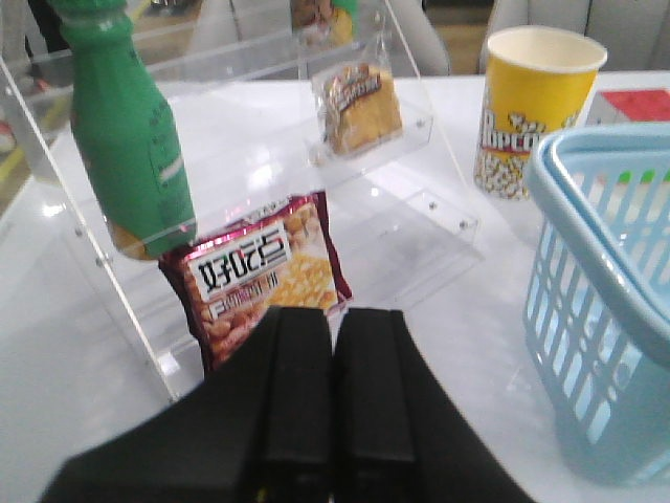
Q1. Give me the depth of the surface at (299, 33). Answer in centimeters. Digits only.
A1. 48.9

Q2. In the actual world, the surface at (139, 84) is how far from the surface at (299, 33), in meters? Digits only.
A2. 0.209

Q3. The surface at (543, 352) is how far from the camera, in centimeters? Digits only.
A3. 42.3

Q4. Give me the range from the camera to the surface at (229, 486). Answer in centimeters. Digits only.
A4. 6.2

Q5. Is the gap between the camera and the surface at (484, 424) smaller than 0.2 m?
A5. no

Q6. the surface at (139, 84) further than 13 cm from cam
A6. yes

